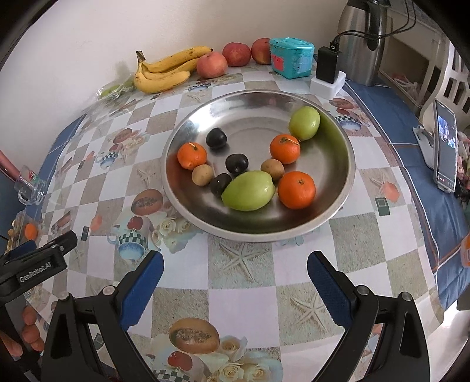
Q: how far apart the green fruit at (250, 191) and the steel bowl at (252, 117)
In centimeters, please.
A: 15.2 centimeters.
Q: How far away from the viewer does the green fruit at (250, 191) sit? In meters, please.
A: 0.169 meters.
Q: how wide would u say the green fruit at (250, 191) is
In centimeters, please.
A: 5.2 centimeters.
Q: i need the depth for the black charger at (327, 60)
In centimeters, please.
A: 20.7 centimeters.
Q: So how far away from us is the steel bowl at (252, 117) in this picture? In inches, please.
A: 10.2 inches.
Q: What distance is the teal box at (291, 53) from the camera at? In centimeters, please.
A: 25.0 centimeters.
